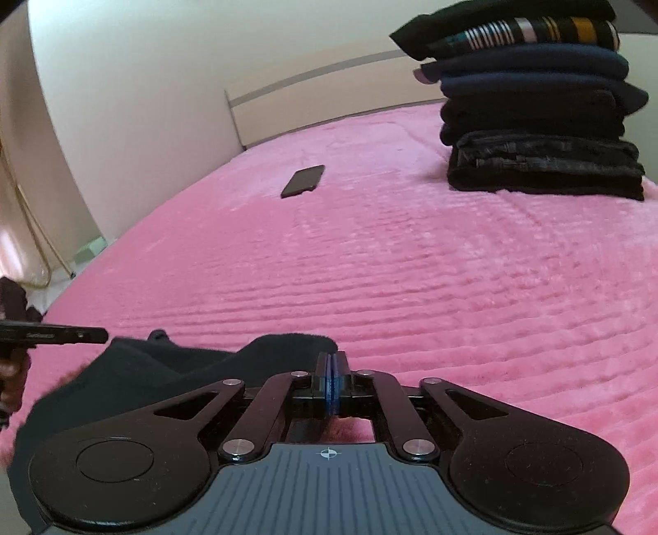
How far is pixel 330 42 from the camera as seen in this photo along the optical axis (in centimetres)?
135.7

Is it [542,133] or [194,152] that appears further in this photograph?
[194,152]

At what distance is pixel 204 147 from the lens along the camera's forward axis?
1404mm

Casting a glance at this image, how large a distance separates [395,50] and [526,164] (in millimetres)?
1514

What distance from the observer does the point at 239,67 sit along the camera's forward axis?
4.865 feet

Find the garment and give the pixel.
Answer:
(164,365)

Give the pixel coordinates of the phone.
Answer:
(304, 181)

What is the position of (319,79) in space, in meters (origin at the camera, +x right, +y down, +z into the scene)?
(-0.079, -1.213, 1.500)

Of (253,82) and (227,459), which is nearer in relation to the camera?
(227,459)

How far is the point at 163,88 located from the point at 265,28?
75.0 centimetres

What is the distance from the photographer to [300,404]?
9.5 cm

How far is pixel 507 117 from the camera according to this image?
0.349 metres

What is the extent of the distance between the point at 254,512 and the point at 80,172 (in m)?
1.258

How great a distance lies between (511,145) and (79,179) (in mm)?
1271

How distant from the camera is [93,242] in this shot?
89.0 cm

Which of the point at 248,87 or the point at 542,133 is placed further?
the point at 248,87

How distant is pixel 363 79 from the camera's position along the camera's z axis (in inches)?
57.68

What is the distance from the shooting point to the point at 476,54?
0.310m

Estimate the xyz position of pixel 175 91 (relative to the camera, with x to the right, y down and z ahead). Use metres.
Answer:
(-0.803, -0.992, 1.181)
